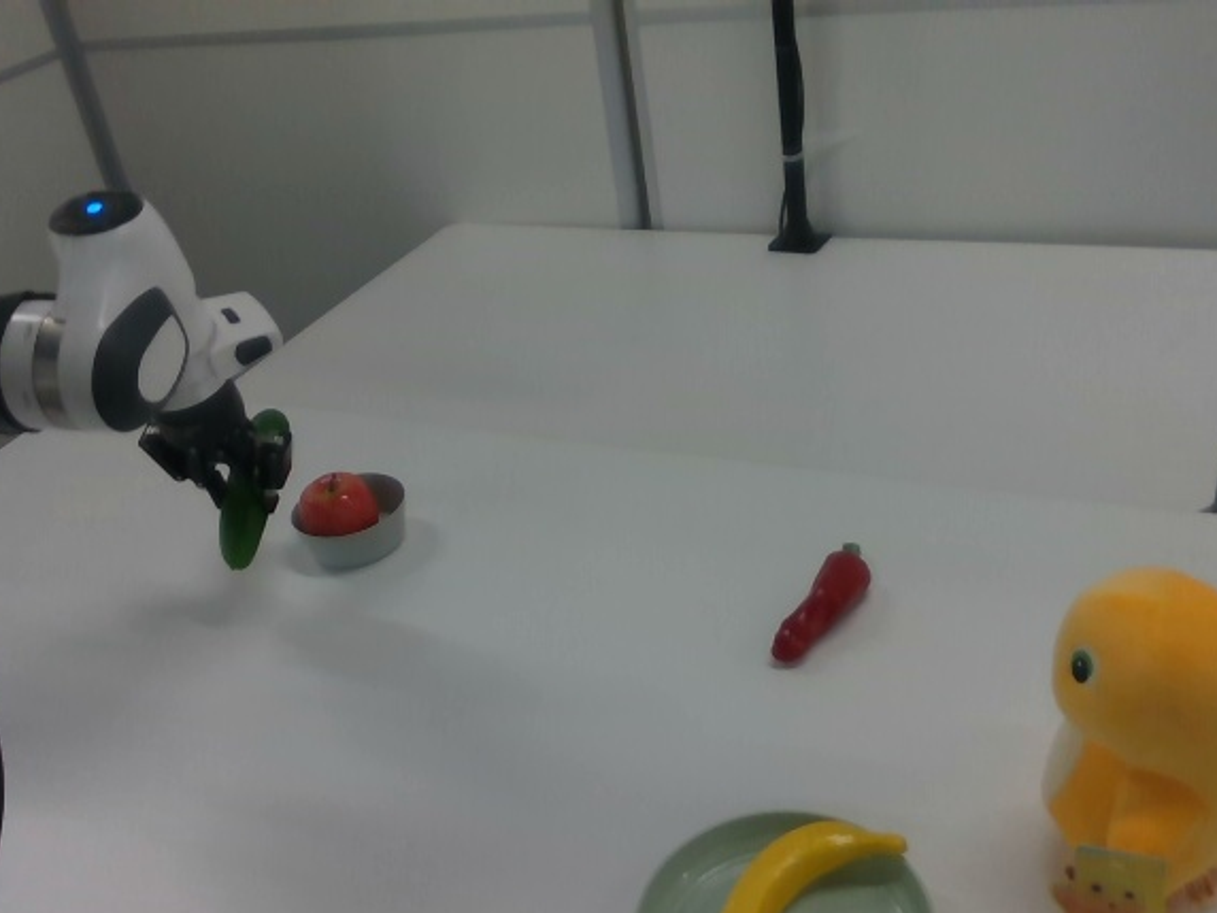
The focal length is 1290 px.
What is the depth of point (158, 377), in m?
0.966
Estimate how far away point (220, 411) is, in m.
1.107
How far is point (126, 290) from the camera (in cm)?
95.2
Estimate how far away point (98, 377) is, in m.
0.925
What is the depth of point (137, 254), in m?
0.959
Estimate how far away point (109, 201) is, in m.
0.972
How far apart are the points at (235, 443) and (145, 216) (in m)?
0.246
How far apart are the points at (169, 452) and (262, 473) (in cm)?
8.6
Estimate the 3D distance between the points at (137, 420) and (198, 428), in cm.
14.2
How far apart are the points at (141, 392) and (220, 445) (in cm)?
20.6
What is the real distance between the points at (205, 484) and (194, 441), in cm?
10.1
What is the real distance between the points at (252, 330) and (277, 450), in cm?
11.7
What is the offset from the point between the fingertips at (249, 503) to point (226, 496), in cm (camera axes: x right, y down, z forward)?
-2.3, -0.6, 0.0
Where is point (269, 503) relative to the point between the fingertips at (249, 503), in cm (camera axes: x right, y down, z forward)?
2.4, 0.0, -2.0
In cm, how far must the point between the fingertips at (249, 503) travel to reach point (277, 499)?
3.4
